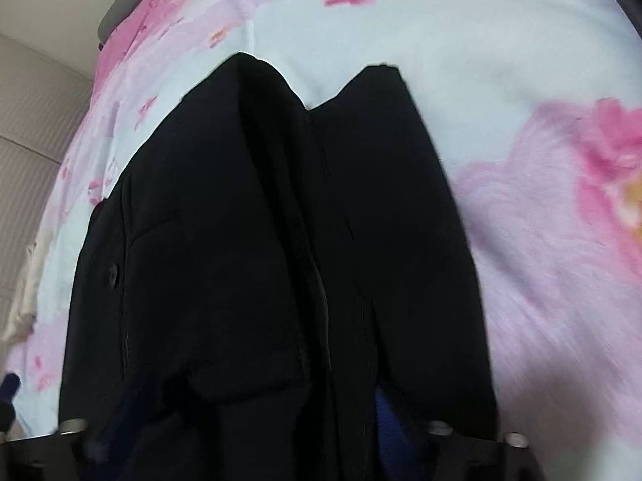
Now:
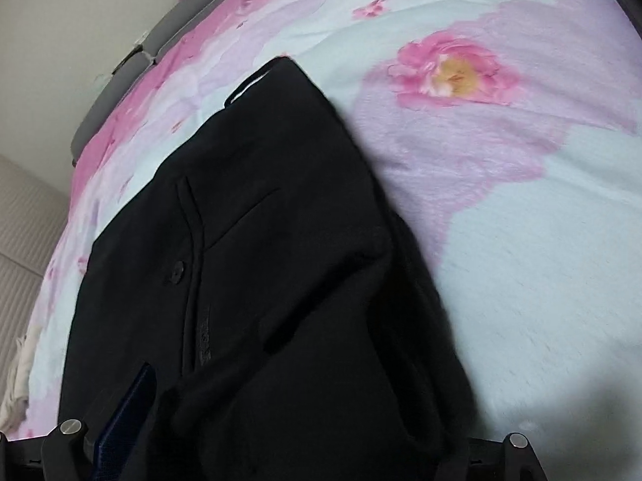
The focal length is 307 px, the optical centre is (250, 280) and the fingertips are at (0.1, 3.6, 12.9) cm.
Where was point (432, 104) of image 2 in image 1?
[611, 232]
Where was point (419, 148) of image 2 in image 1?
[575, 309]
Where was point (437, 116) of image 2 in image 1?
[613, 275]
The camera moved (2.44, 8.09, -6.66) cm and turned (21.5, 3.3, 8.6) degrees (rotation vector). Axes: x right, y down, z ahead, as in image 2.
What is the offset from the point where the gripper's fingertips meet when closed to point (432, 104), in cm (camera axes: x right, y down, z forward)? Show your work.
In image 1: (611, 232)
Lens distortion: large, but it has little effect on this depth
Without the rotation = (611, 232) rotated by (-21.5, -3.3, -8.6) degrees = (564, 299)
Shift in y = 299 - 104 = 195 px
Pixels from centre = 299 - 280 = 19 px
Depth = (focal length × move down - pixels from centre × move ahead) / shift = (307 × 8.09 - 19 × (-6.66)) / 195 = (2483.63 - (-126.54)) / 195 = 2610.17 / 195 = 13.4 cm
Right of the camera ≈ 10.7 cm
Down from the camera ≈ -10.4 cm
Offset = (right, down, depth) - fingertips = (10.7, -10.4, 13.4) - (0.1, 3.6, 12.9) = (10.6, -14.0, 0.5) cm
Between the fingers? no
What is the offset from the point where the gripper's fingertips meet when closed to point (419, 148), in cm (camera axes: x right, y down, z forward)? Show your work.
In image 1: (575, 309)
Lens distortion: too large to triangulate
Depth by eye ≈ 12.4 cm
Right of the camera ≈ 8.3 cm
Down from the camera ≈ -6.5 cm
Offset = (right, down, depth) - fingertips = (8.3, -6.5, 12.4) - (0.1, 3.6, 12.9) = (8.2, -10.1, -0.5) cm
Between the fingers? no
